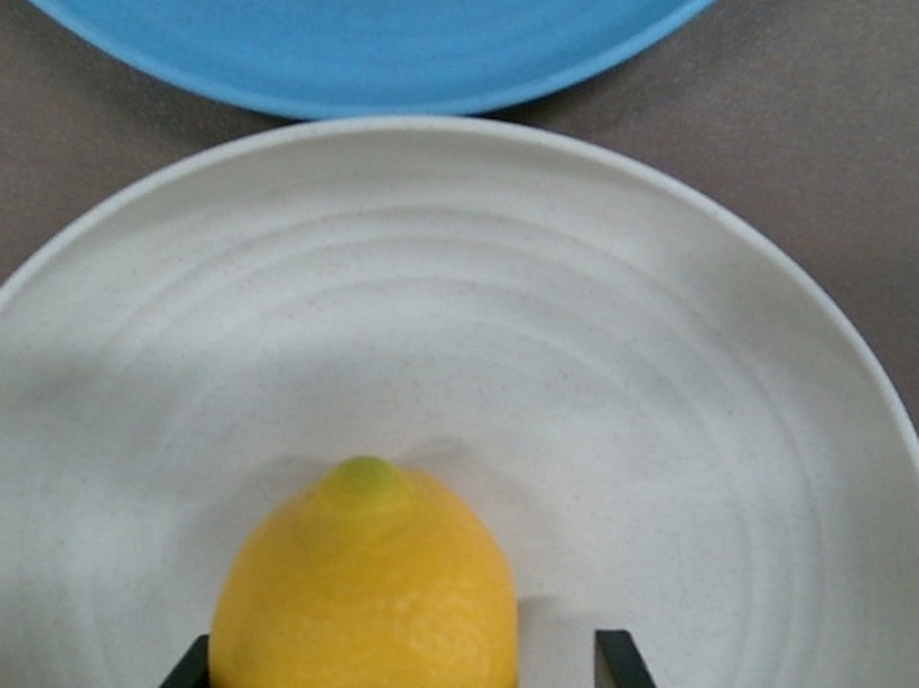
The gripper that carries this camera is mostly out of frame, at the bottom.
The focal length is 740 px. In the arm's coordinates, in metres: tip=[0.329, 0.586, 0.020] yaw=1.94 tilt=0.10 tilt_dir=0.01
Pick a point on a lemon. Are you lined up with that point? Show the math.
Lemon: pixel (368, 651)
Going straight down, the gripper lands at: (415, 654)
Gap right in the image ≈ -0.005 m
Gap up in the image ≈ 0.022 m
Image right, in the arm's axes = (cos(yaw), sin(yaw)) = (cos(1.94), sin(1.94)) = (-0.361, 0.933)
Image up, in the arm's axes = (-sin(yaw), cos(yaw)) = (-0.933, -0.361)
Move = gap right × image right + gap up × image up = -0.005 × (-0.361, 0.933) + 0.022 × (-0.933, -0.361) = (-0.019, -0.013) m
Goal = tip + move = (0.329, 0.586) + (-0.019, -0.013) = (0.310, 0.573) m
Distance to move = √((-0.019)² + (-0.013)²) = 0.023 m
Lined up (within 0.02 m)? 0.023 ≥ 0.02, so no
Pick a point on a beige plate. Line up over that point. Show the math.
Beige plate: pixel (705, 461)
Going straight down, the gripper lands at: (415, 654)
Gap right in the image ≈ 0.064 m
Gap up in the image ≈ 0.043 m
Image right, in the arm's axes = (cos(yaw), sin(yaw)) = (cos(1.94), sin(1.94)) = (-0.361, 0.933)
Image up, in the arm's axes = (-sin(yaw), cos(yaw)) = (-0.933, -0.361)
Move = gap right × image right + gap up × image up = 0.064 × (-0.361, 0.933) + 0.043 × (-0.933, -0.361) = (-0.063, 0.044) m
Goal = tip + move = (0.329, 0.586) + (-0.063, 0.044) = (0.266, 0.630) m
Distance to move = √((-0.063)² + 0.044²) = 0.077 m
Lined up already (within 0.02 m)? 0.077 ≥ 0.02, so no
